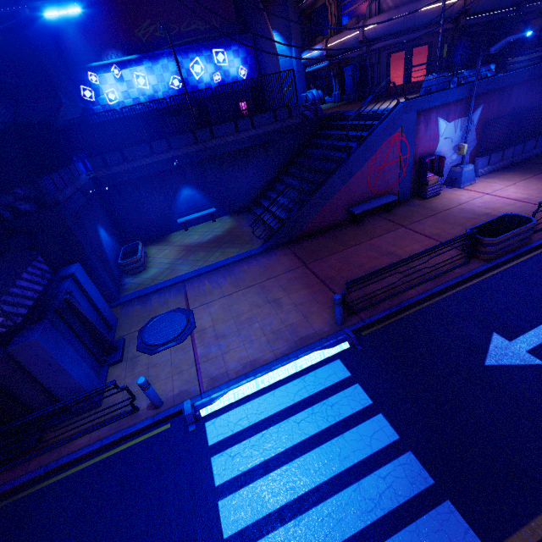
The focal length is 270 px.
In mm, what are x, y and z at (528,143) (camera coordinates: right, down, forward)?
(14686, -7282, 15484)

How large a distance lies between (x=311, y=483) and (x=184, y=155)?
52.5 ft

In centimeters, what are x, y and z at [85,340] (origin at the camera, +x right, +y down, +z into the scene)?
(-548, 207, 803)

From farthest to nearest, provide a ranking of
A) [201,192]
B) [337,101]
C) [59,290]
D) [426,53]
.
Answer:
[337,101], [426,53], [201,192], [59,290]

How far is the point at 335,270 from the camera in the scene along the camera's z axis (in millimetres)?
10508

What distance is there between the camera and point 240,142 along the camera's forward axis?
16.3m

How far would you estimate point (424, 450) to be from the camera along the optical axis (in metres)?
5.27

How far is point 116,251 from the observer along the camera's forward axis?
14.3m

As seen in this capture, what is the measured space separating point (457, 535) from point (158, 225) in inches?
690

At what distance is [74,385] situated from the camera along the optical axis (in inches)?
270

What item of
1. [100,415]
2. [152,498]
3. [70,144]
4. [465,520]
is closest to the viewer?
[465,520]

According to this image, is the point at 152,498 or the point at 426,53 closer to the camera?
the point at 152,498

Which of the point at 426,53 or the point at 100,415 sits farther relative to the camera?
the point at 426,53

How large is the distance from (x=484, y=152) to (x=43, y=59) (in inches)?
910

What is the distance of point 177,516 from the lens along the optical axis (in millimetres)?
5195

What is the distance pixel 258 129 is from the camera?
16.4 m

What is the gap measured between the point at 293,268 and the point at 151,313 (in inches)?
233

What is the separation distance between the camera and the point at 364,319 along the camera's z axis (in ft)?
26.6

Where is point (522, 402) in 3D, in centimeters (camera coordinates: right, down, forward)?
(520, 273, 561)

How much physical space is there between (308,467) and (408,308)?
210 inches

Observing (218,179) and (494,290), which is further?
(218,179)

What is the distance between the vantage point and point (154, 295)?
38.2 feet

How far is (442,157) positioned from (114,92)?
67.7 feet
